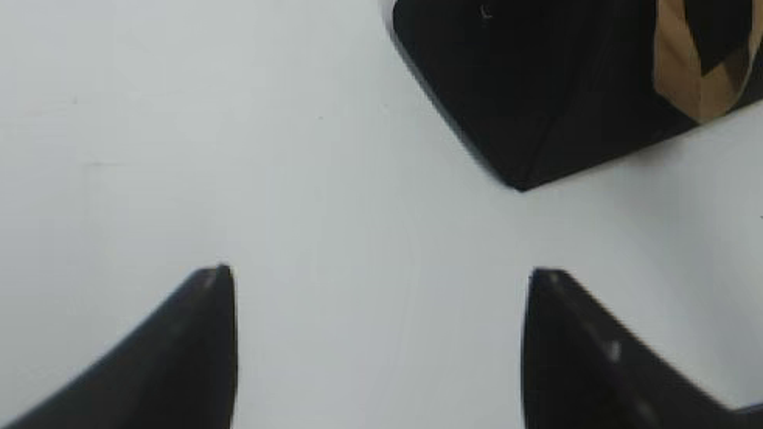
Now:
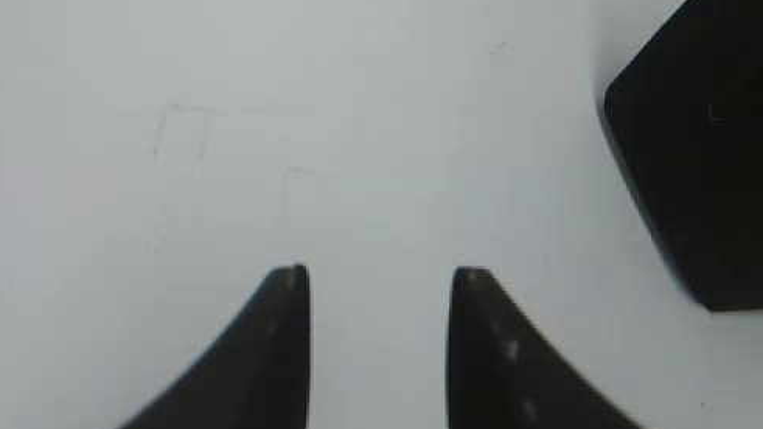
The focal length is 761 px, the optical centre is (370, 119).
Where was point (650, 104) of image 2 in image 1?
[430, 15]
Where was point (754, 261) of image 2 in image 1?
[545, 137]
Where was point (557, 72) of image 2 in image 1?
[341, 2]
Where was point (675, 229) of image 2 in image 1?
[475, 125]
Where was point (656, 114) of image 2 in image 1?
[437, 23]
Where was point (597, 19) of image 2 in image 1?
out of view
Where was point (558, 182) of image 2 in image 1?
[364, 108]
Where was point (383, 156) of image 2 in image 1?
[186, 125]
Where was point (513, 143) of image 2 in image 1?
[314, 81]
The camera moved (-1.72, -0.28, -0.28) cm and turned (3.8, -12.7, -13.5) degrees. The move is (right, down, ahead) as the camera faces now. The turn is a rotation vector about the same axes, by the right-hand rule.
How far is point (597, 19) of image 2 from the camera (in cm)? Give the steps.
Same point in image 1: out of view, so can't triangulate
Depth by eye ≈ 59.5 cm
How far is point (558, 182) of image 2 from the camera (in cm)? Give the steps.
Same point in image 1: (364, 108)
Lens distortion: small
Without the rotation = (364, 108) rotated by (-3.8, 12.7, 13.5) degrees = (531, 178)
Disparity in x = 531 - 558 = -27 px
Pixels from centre = 531 - 370 = 161 px
Depth = (focal length · move right - pixels from centre · move ahead) / disparity = (761 · (-1.72) - 161 · (-0.28)) / (-27) = (-1308.92 - (-45.08)) / (-27) = -1263.84 / (-27) = 46.8 cm
